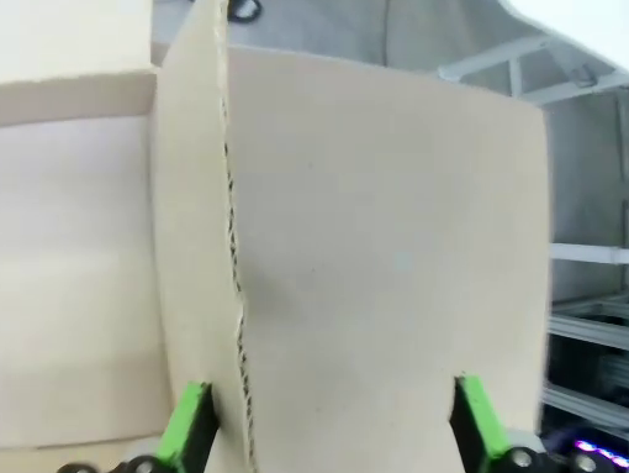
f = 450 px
### If you measured from the camera, would the point at (220, 106) or the point at (107, 263) be closer? Answer in JSON.
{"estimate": "point at (220, 106)"}

### From where this photo was taken, how far away is the point at (212, 336) in m? No need to be exact. Answer in JSON.
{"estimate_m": 0.14}

### Determine whether the point at (323, 311) or the point at (96, 169) is closer to the camera. Answer in JSON.
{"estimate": "point at (96, 169)"}

### Estimate the distance from the camera to the point at (265, 394). Report lengths in m. No need to be exact. Answer in JSON.
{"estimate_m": 0.33}

### How far does the point at (149, 425) lie from the point of view of this shot in m? No need to be exact. Answer in JSON.
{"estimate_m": 0.30}

### Let me check the distance from the point at (212, 336) to the point at (220, 106). Report lengths in m. No need to be exact. Answer in JSON.
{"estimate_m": 0.07}

